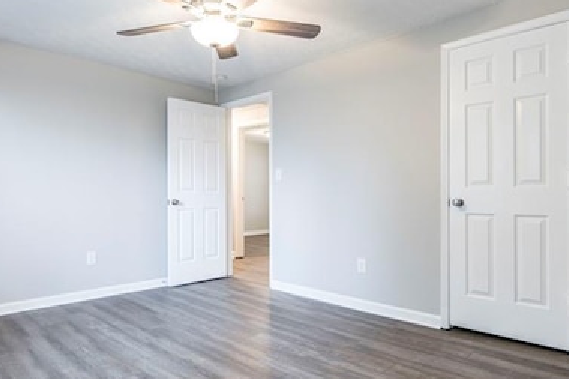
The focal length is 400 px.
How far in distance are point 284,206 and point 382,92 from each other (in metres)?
1.54

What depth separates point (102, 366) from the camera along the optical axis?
7.71 ft

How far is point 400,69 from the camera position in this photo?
332cm

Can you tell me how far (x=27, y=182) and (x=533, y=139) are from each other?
13.2 feet

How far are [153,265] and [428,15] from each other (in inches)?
139

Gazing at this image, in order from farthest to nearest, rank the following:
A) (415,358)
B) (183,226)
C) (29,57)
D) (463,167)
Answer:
(183,226) > (29,57) > (463,167) > (415,358)

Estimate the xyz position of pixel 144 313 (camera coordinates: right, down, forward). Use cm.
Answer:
(-119, 106, 341)

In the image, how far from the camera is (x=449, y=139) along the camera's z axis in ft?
9.96

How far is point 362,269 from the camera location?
3.55 meters

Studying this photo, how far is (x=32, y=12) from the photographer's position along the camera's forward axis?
9.39 feet

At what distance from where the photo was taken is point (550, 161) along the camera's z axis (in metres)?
2.61

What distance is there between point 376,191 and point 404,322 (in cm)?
108

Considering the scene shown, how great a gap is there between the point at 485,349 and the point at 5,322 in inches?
140

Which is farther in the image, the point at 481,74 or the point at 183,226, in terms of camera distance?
the point at 183,226

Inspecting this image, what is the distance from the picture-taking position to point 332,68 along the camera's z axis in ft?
12.5

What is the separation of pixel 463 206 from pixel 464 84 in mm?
887

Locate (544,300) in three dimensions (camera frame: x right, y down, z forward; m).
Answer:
(1.68, 0.72, 2.63)

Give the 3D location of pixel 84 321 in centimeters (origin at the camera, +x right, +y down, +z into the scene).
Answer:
(-160, 106, 320)

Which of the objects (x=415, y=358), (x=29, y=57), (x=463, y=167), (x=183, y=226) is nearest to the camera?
(x=415, y=358)

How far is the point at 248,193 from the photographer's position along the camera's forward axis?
9.78 metres

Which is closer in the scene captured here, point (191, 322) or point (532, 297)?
point (532, 297)

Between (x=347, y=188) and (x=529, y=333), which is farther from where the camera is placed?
(x=347, y=188)

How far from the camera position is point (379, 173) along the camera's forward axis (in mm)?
3443
